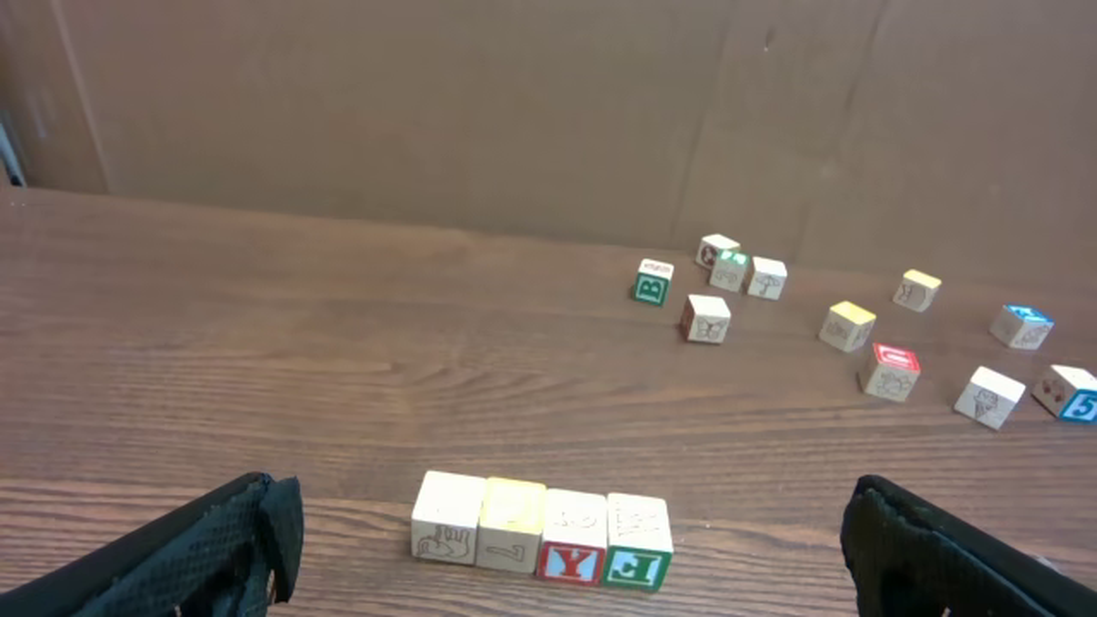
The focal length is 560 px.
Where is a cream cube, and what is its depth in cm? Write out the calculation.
Position in the image: (991, 393)
Opposite edges: (978, 420), (1000, 375)
Size in pixels = √((1000 − 978)² + (420 − 375)²) = 50 px
Actual size ≈ 3.7 cm
Distance from the camera = focal length × actual size ÷ size in pixels = 560 × 3.7 ÷ 50 = 41.4 cm
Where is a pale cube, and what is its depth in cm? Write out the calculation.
Position in the image: (847, 324)
Opposite edges: (836, 347), (857, 306)
Size in pixels = √((857 − 836)² + (347 − 306)²) = 46 px
Actual size ≈ 4.0 cm
Distance from the camera = focal length × actual size ÷ size in pixels = 560 × 4.0 ÷ 46 = 48.7 cm
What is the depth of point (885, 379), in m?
0.421
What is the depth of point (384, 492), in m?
0.299
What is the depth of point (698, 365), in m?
0.437
